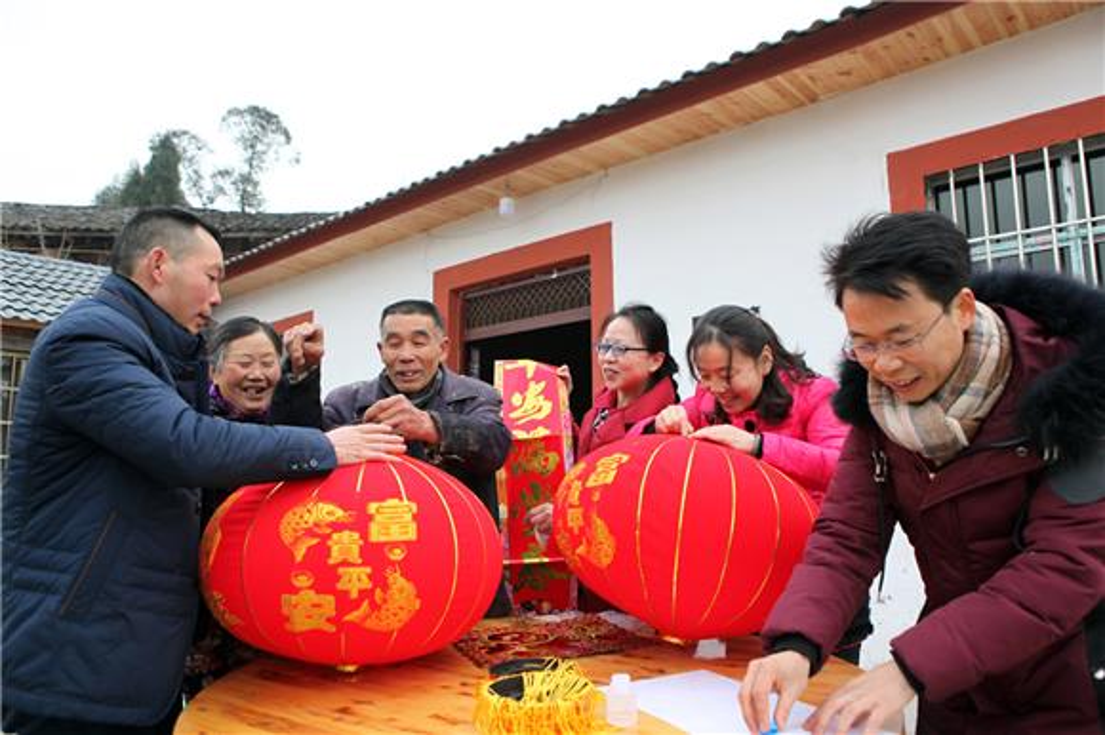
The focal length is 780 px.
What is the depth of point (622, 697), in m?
1.365
